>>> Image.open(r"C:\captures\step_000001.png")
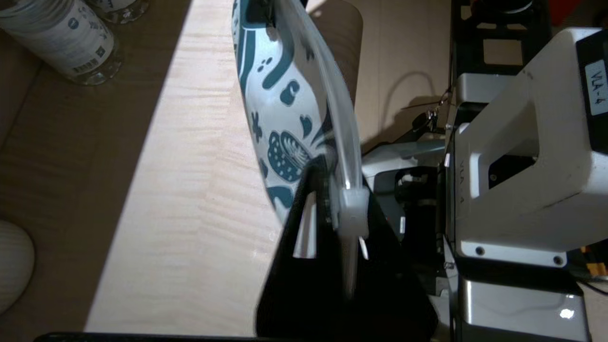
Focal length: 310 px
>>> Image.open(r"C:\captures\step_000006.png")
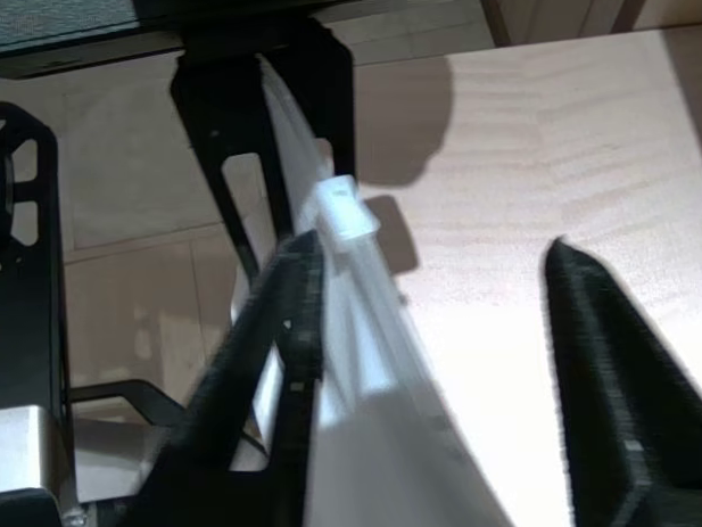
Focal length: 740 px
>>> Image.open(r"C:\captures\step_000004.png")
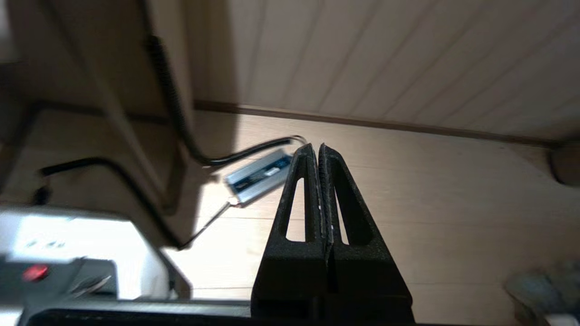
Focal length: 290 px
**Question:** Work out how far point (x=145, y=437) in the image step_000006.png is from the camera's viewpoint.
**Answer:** Its depth is about 85.0 cm.

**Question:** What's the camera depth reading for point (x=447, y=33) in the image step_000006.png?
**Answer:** 136.8 cm.

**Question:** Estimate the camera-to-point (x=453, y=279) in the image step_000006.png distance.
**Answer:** Somewhere near 34.2 cm.

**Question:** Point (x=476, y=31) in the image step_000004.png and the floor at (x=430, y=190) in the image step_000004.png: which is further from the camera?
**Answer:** The floor at (x=430, y=190) in the image step_000004.png.

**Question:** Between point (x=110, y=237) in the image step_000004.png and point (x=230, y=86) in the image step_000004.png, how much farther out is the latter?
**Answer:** Roughly 45.2 cm farther from the camera.

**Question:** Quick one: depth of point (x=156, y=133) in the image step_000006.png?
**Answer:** I'd estimate 129.8 cm.

